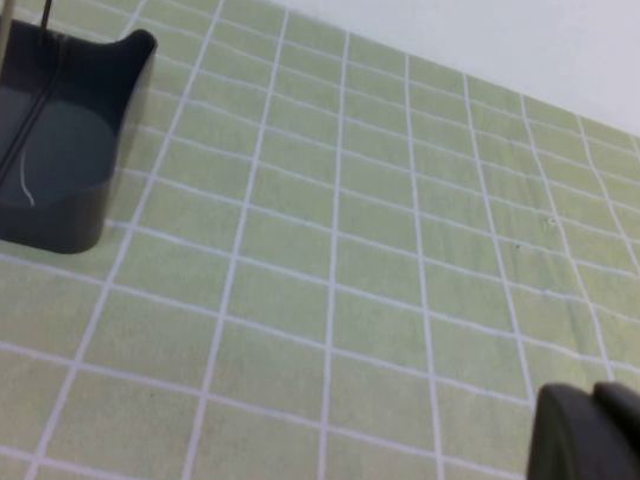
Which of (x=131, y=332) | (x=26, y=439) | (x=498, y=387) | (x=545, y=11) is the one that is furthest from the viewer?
(x=545, y=11)

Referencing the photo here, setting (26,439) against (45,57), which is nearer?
(26,439)

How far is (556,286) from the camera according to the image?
15.97 inches

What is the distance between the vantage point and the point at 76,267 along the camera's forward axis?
0.957ft

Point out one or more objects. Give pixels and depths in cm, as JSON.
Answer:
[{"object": "rack", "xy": [31, 133], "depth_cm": 34.2}]

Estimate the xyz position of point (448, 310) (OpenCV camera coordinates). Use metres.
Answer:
(0.063, 0.035, 0.358)

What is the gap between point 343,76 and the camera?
1.608 feet

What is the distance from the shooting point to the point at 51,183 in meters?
0.32

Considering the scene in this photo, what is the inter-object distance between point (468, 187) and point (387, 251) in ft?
0.33

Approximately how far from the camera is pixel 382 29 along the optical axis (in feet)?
1.76

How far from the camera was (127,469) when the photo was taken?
0.789 ft

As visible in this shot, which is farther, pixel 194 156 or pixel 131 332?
pixel 194 156

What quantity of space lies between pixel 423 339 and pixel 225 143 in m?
0.15

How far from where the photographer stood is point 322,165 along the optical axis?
407 millimetres

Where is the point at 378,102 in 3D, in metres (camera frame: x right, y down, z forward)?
(0.039, -0.091, 0.481)

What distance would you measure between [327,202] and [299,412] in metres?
0.14

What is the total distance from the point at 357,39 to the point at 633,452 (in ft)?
1.56

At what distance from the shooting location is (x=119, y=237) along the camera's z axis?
0.31 m
